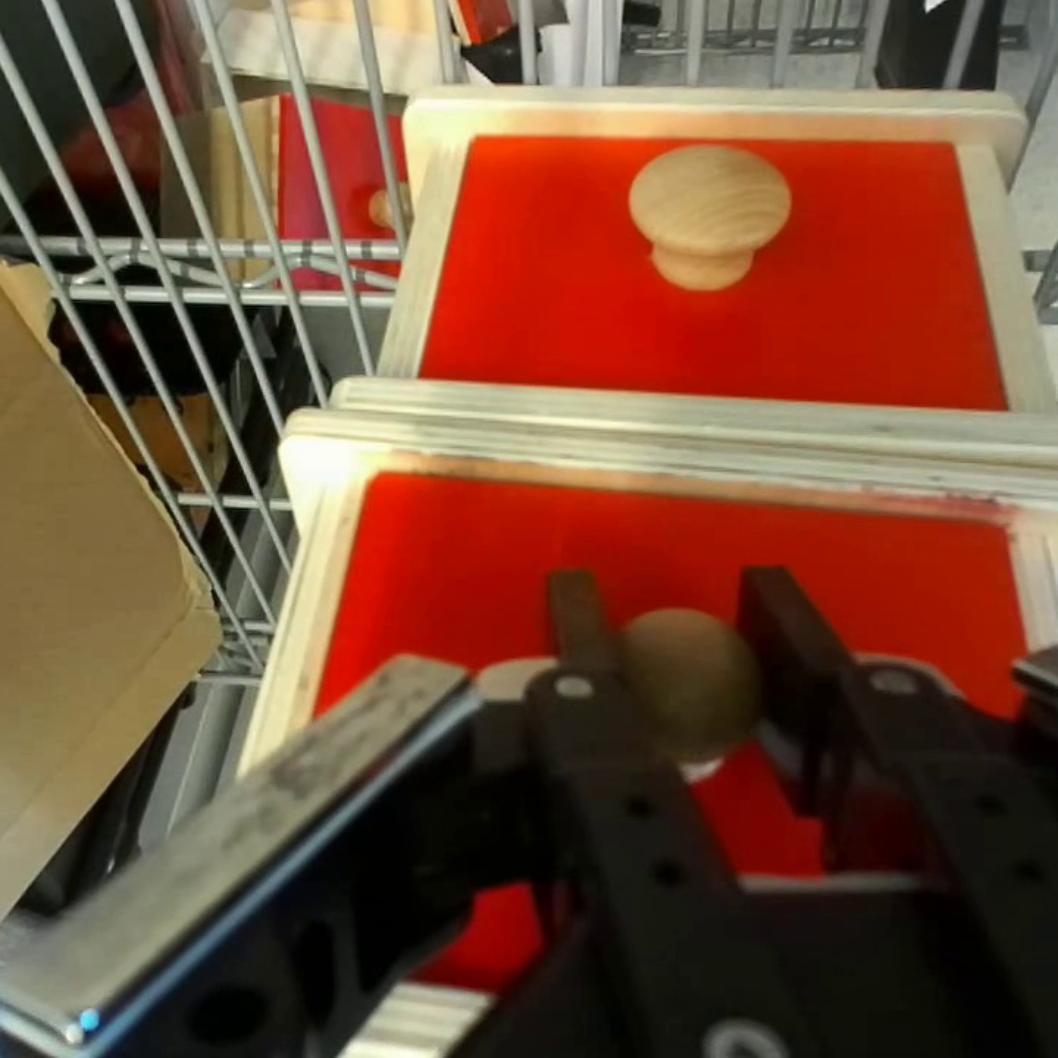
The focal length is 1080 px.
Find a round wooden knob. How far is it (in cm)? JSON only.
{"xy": [709, 196], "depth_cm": 22.2}
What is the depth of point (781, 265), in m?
0.229
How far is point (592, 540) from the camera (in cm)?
19.9
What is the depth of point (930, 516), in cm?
19.1
